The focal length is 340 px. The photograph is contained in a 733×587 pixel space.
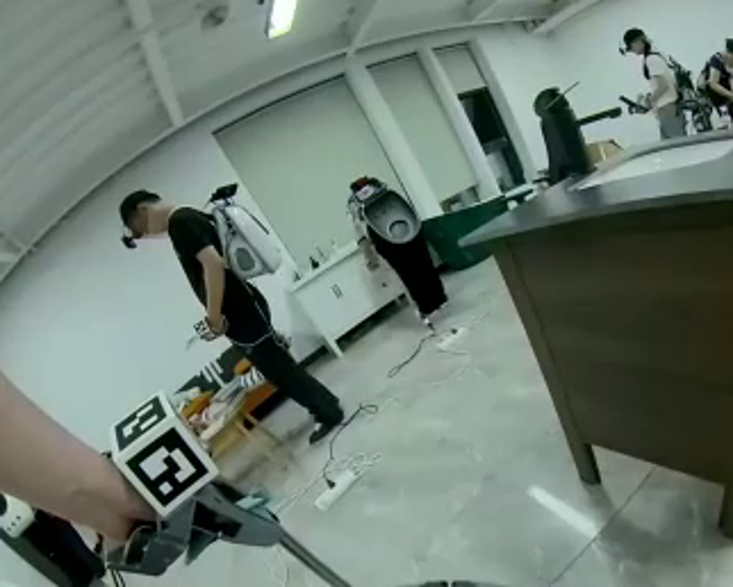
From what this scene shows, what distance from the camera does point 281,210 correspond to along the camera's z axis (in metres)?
3.72

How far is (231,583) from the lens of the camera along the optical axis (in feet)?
4.02

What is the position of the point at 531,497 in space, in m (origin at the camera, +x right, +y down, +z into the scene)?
(0.469, 0.576, 0.796)

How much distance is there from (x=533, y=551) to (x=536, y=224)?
2.587ft

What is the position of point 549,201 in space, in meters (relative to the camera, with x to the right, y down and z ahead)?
(0.316, -0.184, 0.586)

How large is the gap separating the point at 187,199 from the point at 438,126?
114.66 inches

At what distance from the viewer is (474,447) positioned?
3.761 feet

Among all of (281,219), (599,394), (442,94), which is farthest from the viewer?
(442,94)

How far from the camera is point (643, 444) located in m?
0.50

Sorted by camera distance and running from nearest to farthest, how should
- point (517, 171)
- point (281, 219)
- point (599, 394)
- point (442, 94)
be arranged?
point (599, 394), point (281, 219), point (442, 94), point (517, 171)

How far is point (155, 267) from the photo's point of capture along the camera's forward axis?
3285mm

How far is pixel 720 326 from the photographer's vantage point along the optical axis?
312mm

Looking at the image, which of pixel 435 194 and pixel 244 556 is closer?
pixel 244 556

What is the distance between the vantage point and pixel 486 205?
374.7cm

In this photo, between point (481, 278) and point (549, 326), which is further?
point (481, 278)

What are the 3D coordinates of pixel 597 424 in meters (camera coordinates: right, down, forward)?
(0.497, 0.260, 0.597)

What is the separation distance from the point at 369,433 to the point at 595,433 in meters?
1.27

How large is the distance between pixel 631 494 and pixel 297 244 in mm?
3565

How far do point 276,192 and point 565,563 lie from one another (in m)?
3.83

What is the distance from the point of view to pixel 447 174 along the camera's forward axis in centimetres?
438.6

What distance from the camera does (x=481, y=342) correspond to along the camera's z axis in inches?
75.44

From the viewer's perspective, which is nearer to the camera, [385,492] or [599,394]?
[599,394]

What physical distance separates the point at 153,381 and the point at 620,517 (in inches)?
148.14
